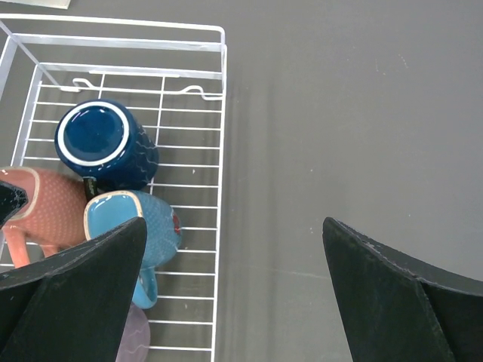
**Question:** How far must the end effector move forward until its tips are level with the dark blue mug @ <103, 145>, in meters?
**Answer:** About 0.137 m

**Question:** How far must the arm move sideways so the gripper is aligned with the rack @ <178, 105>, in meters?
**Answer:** 0.091 m to the left

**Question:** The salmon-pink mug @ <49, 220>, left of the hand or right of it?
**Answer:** Left

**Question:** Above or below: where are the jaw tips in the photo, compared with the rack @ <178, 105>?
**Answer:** Below

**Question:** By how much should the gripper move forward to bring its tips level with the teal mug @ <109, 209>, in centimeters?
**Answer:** About 6.5 cm

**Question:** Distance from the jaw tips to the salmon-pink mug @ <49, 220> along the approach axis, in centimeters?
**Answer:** About 6.9 cm

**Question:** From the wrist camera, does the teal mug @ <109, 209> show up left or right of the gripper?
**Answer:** Left

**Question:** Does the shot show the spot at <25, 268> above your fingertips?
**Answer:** No

